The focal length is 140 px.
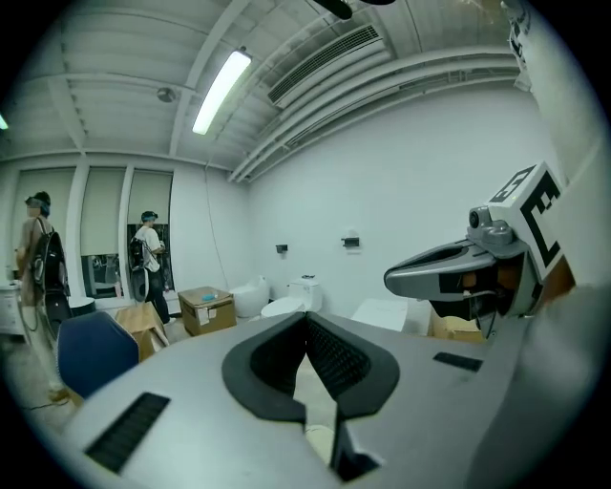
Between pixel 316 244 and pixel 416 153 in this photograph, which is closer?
pixel 416 153

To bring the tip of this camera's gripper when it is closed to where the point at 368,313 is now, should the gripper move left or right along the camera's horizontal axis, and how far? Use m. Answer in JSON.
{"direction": "right", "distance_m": 0.517}

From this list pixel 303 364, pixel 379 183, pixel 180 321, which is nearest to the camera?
pixel 303 364

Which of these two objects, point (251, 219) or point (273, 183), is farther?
point (251, 219)

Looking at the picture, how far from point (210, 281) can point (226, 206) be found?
59.86 inches

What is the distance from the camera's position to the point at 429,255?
13.7cm

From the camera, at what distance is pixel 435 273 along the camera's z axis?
0.301ft

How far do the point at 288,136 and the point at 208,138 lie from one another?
1427mm

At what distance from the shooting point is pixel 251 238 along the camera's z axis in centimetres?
306.4

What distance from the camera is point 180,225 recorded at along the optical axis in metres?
2.118

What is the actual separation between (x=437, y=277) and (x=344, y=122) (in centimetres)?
213.9

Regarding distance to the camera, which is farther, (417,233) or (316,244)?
(316,244)

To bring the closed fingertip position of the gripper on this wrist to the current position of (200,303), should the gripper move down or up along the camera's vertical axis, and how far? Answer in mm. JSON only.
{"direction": "down", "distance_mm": 617}

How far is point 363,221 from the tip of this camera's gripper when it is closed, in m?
1.602

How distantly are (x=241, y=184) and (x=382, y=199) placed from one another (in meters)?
2.905

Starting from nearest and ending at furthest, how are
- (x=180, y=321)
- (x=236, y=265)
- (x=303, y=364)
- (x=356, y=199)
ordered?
(x=303, y=364) < (x=356, y=199) < (x=180, y=321) < (x=236, y=265)

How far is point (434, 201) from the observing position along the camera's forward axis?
1.076 meters

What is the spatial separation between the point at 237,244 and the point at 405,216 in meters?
2.905

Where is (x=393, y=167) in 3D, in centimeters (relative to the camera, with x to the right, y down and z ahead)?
(93.3, -78.4, 129.6)

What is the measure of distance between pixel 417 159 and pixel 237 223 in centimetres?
314.7

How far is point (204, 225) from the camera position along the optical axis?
242.9 cm

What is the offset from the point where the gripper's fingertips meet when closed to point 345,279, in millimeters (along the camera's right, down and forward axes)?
(479, 404, 1596)

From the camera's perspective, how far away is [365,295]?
1.546m

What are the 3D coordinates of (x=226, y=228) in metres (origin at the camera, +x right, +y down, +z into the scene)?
(-1.585, -0.267, 2.732)

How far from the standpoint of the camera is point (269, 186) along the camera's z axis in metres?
2.616

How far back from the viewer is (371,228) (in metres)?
1.494

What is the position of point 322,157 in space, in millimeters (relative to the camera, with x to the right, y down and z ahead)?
(238, -1184, 1854)
